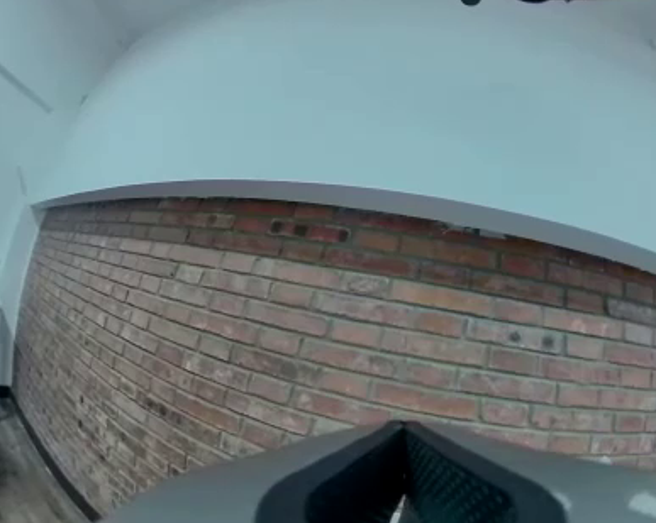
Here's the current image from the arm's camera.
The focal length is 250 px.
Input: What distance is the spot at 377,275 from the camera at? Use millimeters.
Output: Close to 581 mm.
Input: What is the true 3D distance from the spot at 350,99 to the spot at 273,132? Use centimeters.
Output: Just about 20.4 cm.
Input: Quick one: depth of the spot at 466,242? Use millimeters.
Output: Roughly 536 mm.
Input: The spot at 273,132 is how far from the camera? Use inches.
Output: The spot at 273,132 sits about 25.3 in away.
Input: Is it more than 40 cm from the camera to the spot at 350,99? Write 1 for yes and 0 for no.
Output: 1
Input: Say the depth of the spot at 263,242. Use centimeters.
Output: Close to 71.1 cm.
